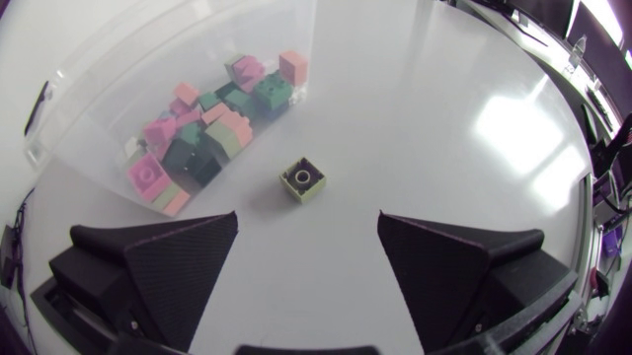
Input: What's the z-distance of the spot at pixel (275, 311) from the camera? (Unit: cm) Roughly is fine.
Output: I'd say 16cm.
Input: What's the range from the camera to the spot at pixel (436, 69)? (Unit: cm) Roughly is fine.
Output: Maybe 32cm.
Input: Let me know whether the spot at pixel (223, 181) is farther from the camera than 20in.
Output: no
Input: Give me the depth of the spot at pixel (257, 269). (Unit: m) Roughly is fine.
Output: Close to 0.18m.
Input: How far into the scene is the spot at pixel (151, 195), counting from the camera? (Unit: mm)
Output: Maybe 161mm.
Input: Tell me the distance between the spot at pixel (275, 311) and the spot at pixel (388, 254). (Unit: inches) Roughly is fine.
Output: The distance is about 5in.
